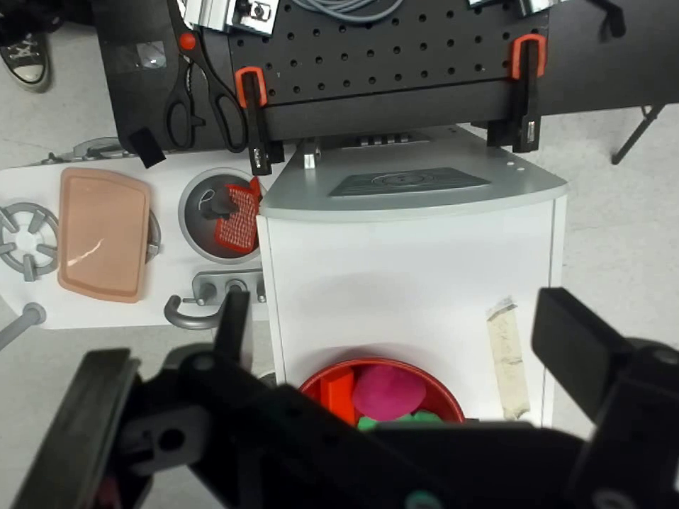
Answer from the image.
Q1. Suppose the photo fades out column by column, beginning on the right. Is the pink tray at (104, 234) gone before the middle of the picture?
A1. No

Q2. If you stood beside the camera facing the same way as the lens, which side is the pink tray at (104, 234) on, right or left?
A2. Left

